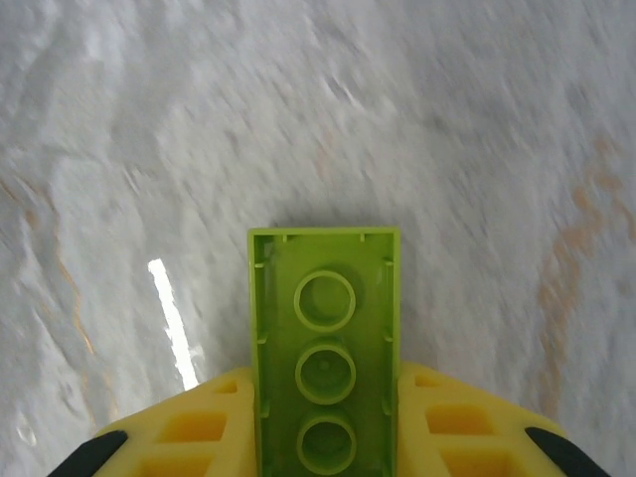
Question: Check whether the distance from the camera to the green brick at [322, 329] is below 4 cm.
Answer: No

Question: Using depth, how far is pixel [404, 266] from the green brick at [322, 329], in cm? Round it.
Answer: Approximately 3 cm

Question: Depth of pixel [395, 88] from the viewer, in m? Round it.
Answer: Approximately 0.09 m

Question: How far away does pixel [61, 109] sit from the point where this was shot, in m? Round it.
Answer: Approximately 0.09 m

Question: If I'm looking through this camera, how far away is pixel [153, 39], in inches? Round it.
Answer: Approximately 4 in

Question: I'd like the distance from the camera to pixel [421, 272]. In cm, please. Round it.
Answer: Approximately 10 cm

